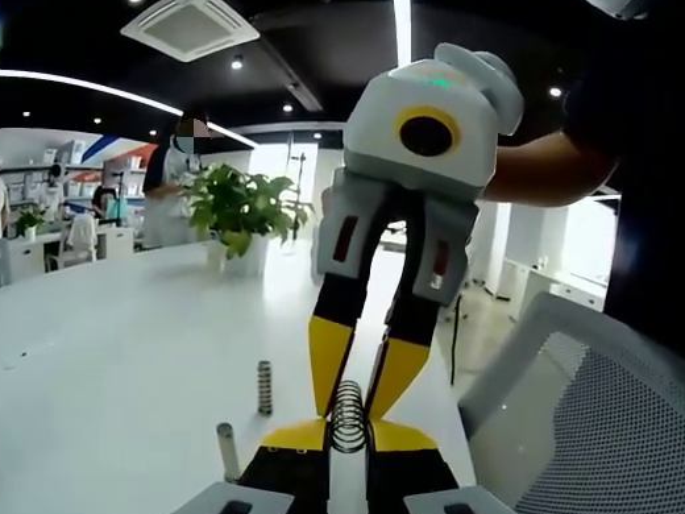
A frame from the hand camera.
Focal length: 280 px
### From where this photo was taken, how far away is the bare pin near x=227, y=450 in millimeters? Digits only.
140

### From this vantage point, how far off is the surface at x=383, y=430 in millimeters? Digits only.
90

### Estimate the camera's range to the surface at x=275, y=262. Give it in millimeters. Digits only.
1043

### Would you say the surface at x=510, y=367 is behind the surface at x=501, y=305, depth-wise, from the camera's view? (yes/no)
No

### From the surface at x=162, y=419, how far is the bare pin near x=227, y=450 in millimeters? Digits only.
111

### The surface at x=158, y=241 — depth in millimeters? Digits only.
1274

